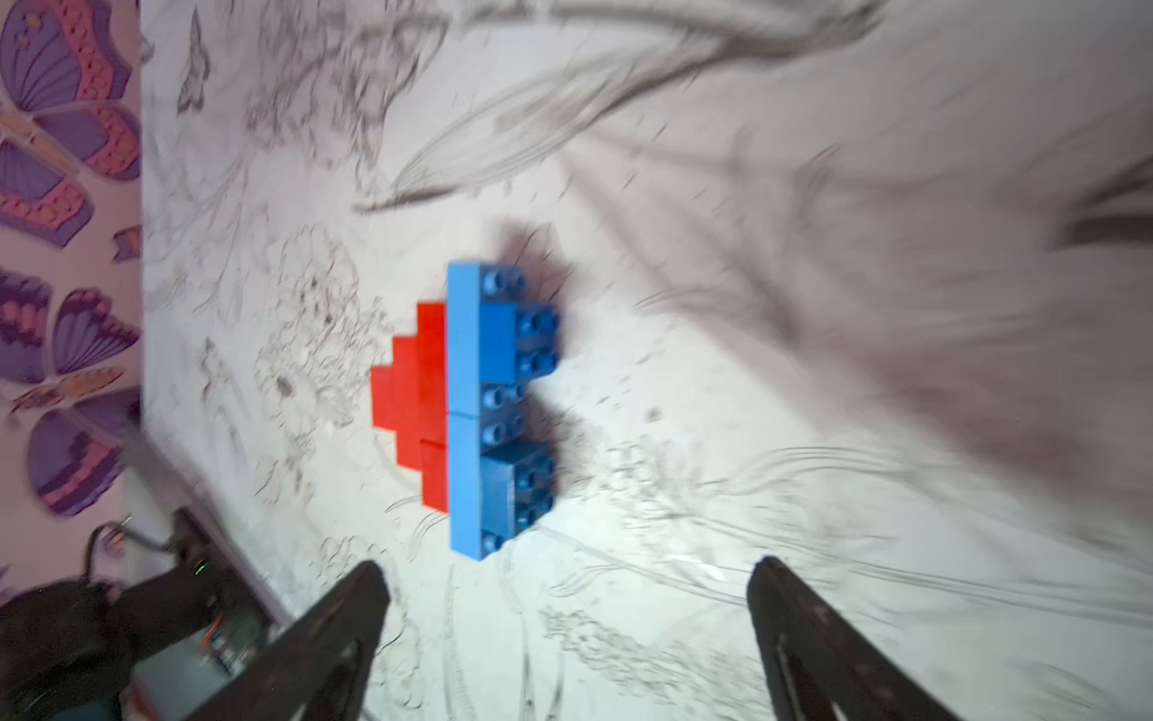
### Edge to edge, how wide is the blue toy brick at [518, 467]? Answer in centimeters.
Around 3.3 cm

